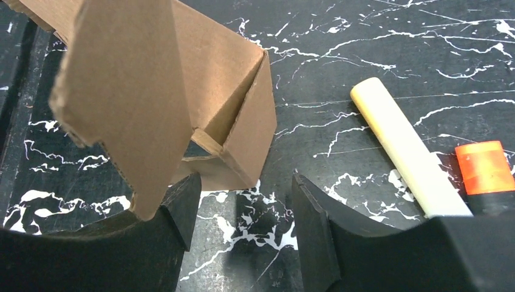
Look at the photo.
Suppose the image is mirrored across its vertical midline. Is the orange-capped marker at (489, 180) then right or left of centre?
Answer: Left
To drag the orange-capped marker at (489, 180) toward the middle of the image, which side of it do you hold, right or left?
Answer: Left
